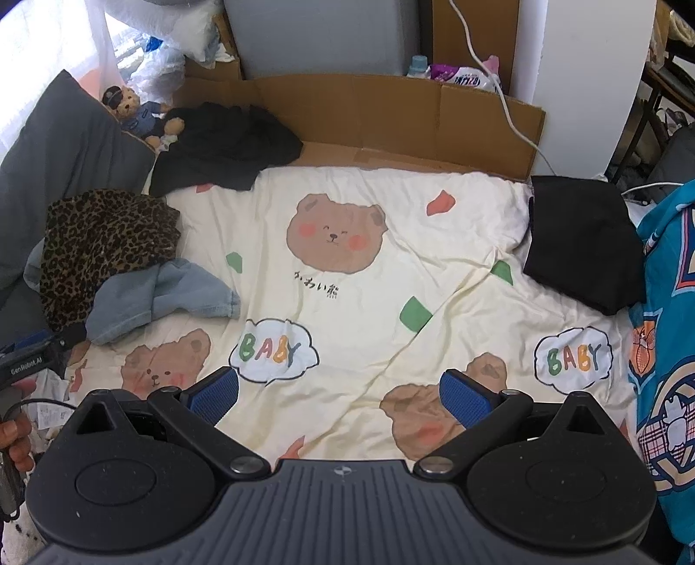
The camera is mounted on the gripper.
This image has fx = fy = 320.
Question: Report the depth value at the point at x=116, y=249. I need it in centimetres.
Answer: 55.7 cm

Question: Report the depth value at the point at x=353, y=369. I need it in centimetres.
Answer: 50.2 cm

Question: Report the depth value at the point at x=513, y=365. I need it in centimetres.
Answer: 47.6 cm

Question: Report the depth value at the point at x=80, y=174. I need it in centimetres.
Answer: 55.6 cm

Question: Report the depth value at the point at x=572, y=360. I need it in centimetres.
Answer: 46.2 cm

